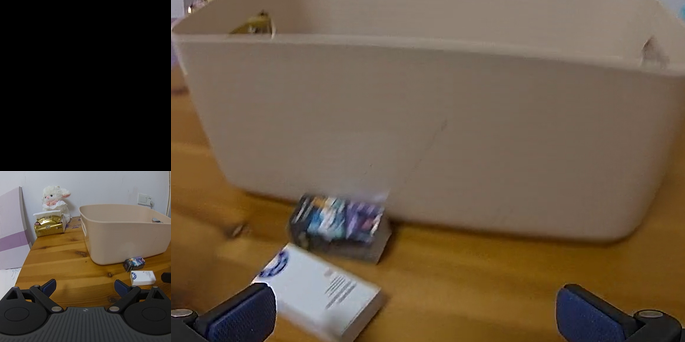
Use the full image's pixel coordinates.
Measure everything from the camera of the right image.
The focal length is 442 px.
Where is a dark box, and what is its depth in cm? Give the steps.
Pixel: (340, 226)
Edges: (289, 218), (389, 236)
Size in the image = sqrt((389 - 289)^2 + (236 - 218)^2) = 102 px
Real size: about 5.6 cm
Depth = focal length * real size / size in the image = 442 * 5.6 / 102 = 24.3 cm
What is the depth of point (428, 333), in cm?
20.4
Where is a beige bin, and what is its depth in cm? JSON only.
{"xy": [443, 103], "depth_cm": 18.3}
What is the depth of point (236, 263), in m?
0.24
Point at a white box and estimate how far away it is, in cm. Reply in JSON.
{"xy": [324, 296], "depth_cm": 20.4}
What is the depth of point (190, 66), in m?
0.20
